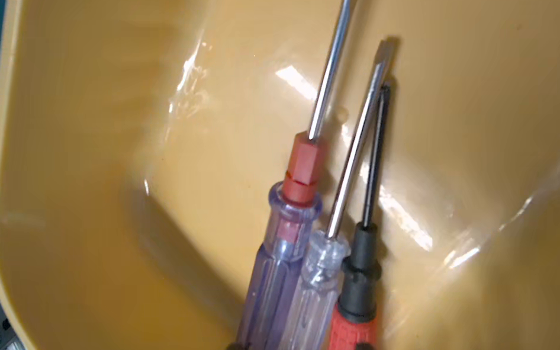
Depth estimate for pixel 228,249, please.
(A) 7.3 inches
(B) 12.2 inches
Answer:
A
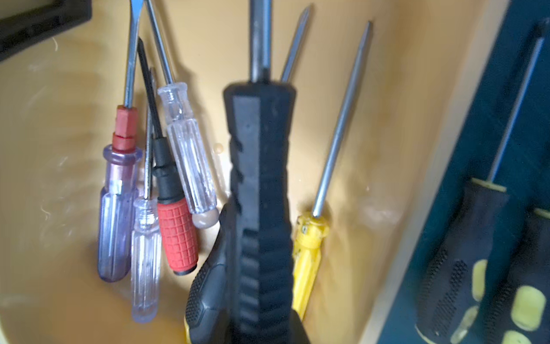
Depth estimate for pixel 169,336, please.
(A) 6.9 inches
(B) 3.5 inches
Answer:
A
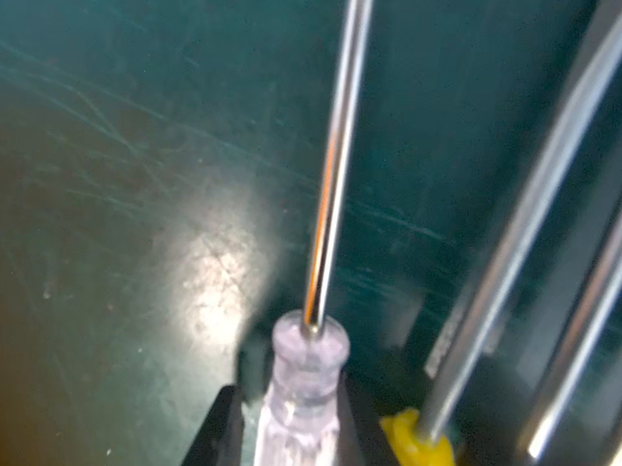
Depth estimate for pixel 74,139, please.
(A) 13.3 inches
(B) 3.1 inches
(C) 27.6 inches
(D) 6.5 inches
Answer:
B
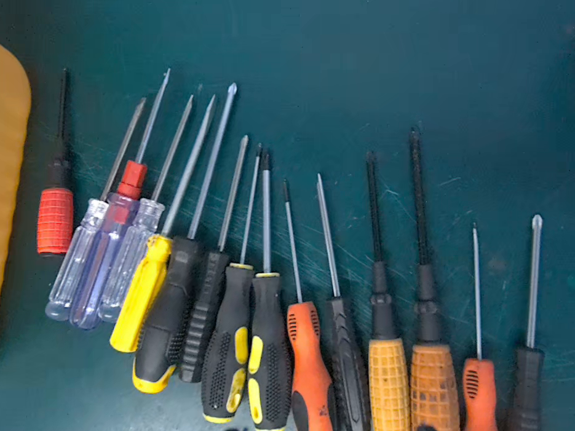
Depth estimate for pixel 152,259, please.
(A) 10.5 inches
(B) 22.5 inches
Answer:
A
